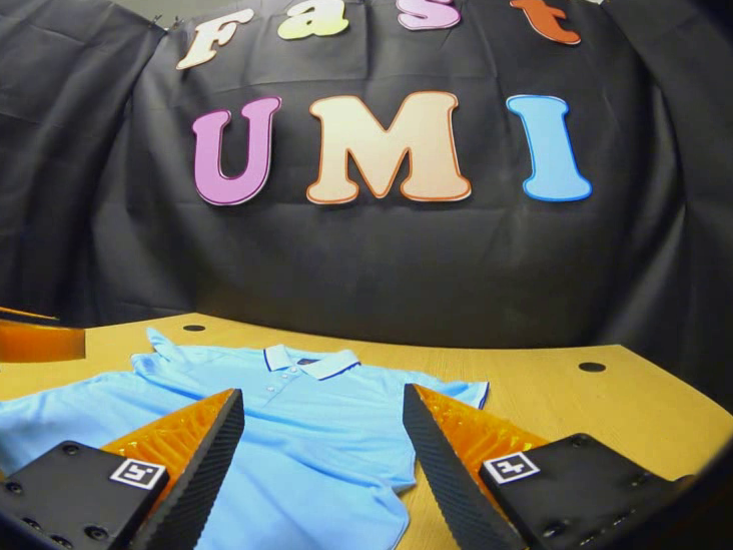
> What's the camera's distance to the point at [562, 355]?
About 57.1 centimetres from the camera.
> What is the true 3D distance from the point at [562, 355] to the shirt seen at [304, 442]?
Roughly 55.8 centimetres in a straight line.
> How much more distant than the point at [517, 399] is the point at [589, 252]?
About 19.0 centimetres further away.
